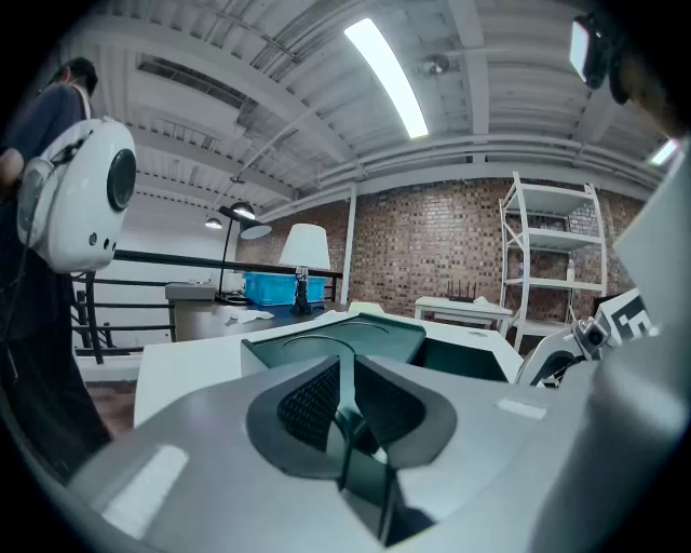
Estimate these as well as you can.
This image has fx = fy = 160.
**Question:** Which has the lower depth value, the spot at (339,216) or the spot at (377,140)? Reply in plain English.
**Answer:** The spot at (377,140) is nearer the lens.

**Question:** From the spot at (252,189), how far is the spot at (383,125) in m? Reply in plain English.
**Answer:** The distance is about 3.22 meters.

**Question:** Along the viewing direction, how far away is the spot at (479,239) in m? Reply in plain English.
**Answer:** 1.65 meters, roughly.

